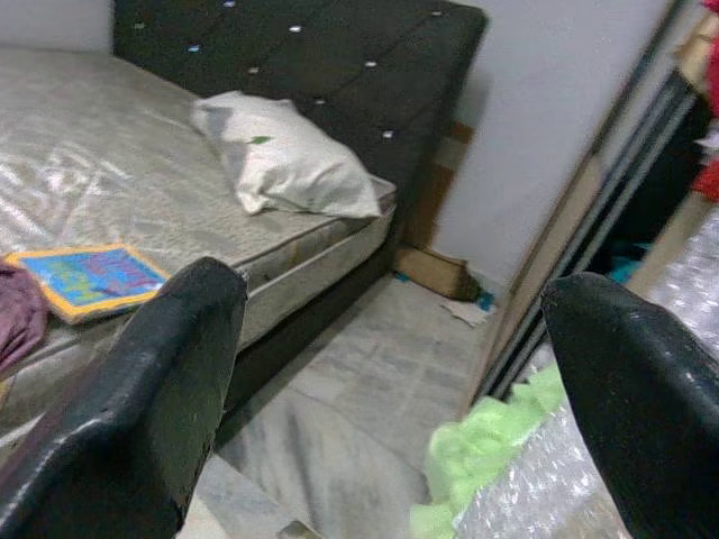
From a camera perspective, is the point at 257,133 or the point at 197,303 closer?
the point at 197,303

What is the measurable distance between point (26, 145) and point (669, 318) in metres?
1.206

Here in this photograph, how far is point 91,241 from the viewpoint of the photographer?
0.751 m

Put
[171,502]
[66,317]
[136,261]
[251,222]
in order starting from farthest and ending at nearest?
[251,222] > [136,261] > [66,317] > [171,502]

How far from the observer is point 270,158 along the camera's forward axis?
1030 millimetres

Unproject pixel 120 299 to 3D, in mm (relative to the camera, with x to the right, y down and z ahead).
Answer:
(-326, 43, 619)

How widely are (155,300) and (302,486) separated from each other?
989 mm

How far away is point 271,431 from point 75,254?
0.570 m

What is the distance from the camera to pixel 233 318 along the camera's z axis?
92mm

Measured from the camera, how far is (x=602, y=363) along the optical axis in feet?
0.261

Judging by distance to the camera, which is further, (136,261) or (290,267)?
(290,267)

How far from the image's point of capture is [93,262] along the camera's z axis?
0.682m

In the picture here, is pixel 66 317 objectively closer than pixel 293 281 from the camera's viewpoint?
Yes

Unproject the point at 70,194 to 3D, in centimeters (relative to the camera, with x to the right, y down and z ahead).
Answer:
(-54.3, -13.4, 85.2)

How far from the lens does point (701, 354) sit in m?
0.065

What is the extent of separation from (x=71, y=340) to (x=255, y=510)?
0.508 metres

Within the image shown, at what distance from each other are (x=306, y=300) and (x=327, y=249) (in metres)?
0.132

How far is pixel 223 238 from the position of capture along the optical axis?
884 millimetres

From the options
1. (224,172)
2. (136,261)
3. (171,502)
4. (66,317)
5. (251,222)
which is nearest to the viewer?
(171,502)

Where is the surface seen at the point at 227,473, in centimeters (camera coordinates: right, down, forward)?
(-26.8, 40.9, 91.4)

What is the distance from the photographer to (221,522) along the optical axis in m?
0.833

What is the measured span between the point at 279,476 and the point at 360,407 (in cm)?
29.6

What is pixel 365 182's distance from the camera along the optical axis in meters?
1.149
